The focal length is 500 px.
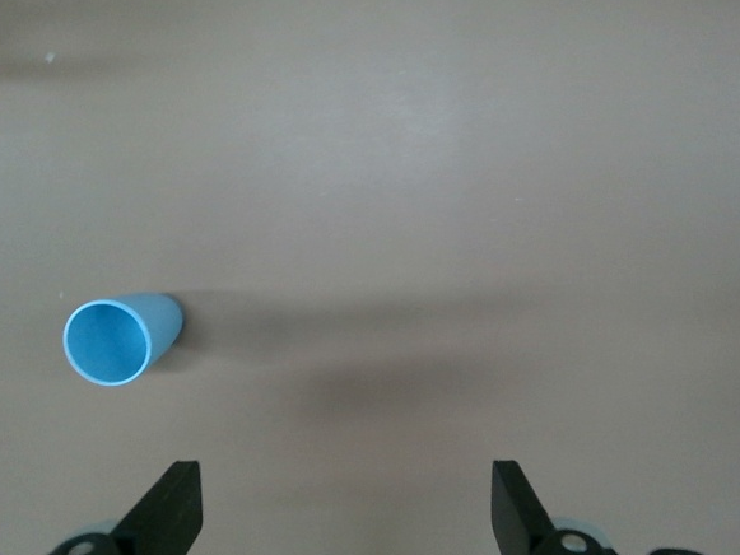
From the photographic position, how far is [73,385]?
0.57 metres

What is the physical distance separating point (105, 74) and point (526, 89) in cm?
42.6

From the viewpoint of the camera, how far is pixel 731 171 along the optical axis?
50.0 centimetres

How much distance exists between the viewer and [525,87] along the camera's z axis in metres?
0.49

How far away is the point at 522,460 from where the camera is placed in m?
0.57

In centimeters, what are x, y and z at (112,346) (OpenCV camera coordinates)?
(-26.2, 7.1, 50.5)

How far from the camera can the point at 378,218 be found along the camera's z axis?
52.2 centimetres

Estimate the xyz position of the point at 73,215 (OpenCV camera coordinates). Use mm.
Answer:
(-318, -66, 533)

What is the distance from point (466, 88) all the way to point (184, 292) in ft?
1.21

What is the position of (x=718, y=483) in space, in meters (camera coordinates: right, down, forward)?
(0.410, 0.242, 0.564)

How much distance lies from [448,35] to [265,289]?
0.32 meters

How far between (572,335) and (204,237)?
1.360 feet

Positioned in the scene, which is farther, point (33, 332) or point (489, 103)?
point (33, 332)

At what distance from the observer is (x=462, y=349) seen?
1.787ft

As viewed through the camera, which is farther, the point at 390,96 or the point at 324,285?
the point at 324,285

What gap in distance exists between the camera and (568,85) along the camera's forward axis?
491 mm

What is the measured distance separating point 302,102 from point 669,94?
0.37 meters

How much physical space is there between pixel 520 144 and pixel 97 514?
65.3 centimetres

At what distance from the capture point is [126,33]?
49.7 centimetres

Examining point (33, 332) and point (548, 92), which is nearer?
point (548, 92)

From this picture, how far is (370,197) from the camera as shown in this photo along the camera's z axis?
1.700 ft
